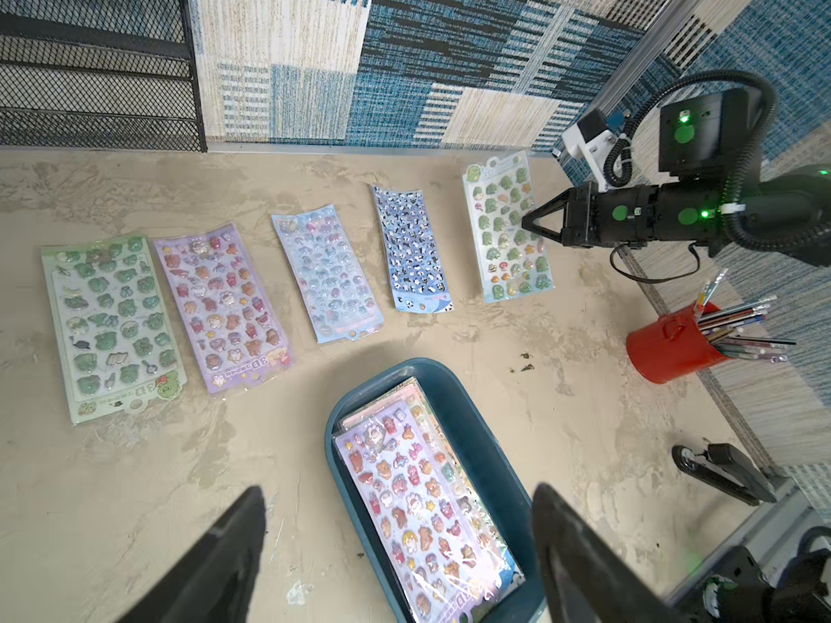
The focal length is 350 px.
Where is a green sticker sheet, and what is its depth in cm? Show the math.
Pixel: (122, 369)
Endpoints: (98, 242), (131, 412)
Size in pixels = √((131 − 98)² + (412 − 242)²) = 173 px
True size ≈ 19.0 cm
Distance from the camera = focal length × true size / size in pixels = 350 × 19.0 / 173 = 38.4 cm
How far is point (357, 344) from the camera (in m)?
0.444
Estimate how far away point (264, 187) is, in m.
0.509
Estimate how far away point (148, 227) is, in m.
0.426
